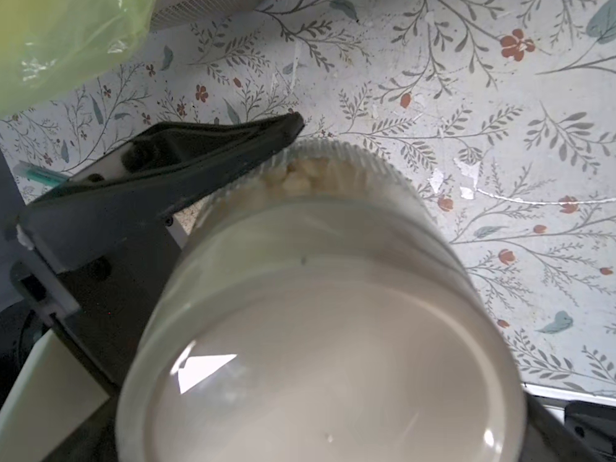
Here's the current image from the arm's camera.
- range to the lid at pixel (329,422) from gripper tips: 0.6 inches
